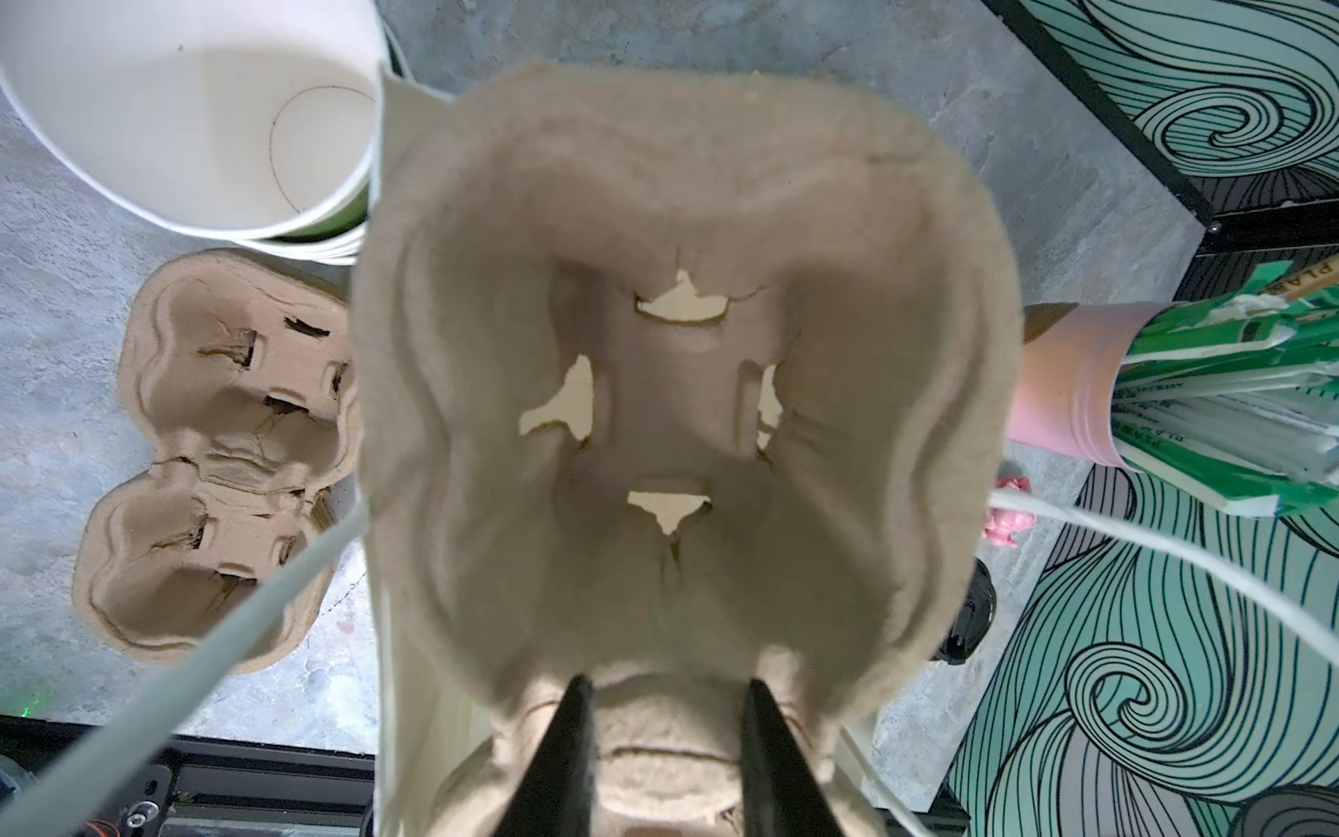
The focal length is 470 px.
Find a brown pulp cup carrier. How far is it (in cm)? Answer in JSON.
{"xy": [234, 376], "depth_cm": 26.7}
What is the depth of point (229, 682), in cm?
32.6
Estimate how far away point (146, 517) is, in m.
0.250
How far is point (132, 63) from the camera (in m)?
0.142
